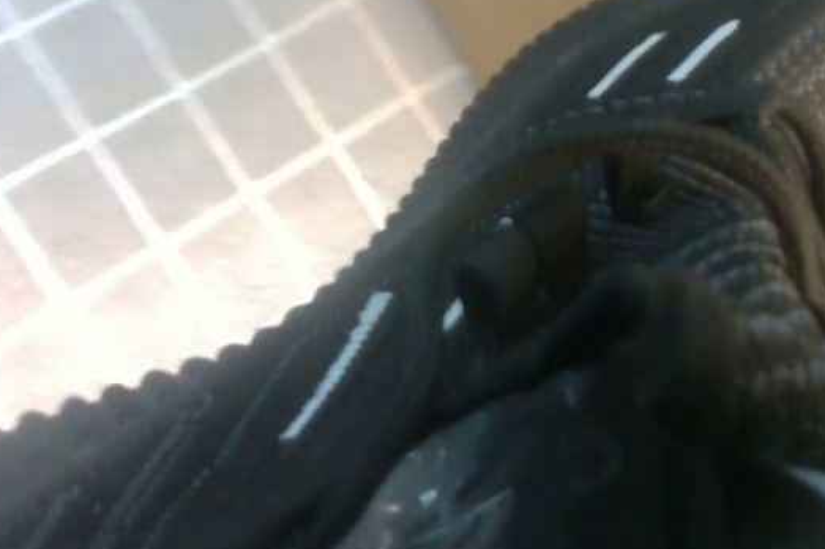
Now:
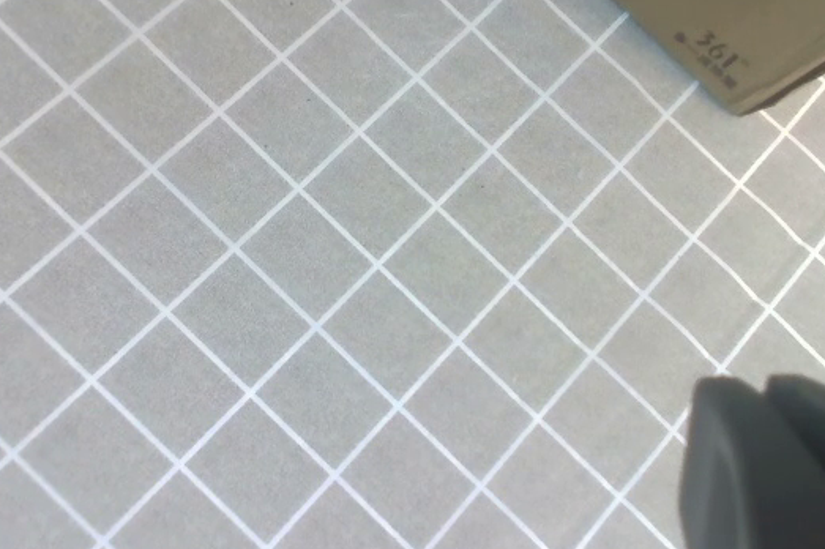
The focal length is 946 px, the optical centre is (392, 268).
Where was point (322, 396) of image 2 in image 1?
out of view
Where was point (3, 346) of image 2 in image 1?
out of view
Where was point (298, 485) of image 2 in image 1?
out of view
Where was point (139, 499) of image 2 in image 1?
out of view
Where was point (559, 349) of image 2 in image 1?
out of view
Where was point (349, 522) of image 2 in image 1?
out of view
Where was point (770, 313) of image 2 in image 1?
out of view
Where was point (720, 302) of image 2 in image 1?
out of view
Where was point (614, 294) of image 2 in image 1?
out of view
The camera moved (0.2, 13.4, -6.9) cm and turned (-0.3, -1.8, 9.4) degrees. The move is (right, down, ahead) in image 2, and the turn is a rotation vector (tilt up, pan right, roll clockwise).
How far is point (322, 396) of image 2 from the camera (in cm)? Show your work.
Match in image 1: out of view, so can't triangulate
Depth ≈ 39.3 cm
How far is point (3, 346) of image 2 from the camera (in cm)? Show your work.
Match in image 1: out of view, so can't triangulate
Depth ≈ 37.2 cm
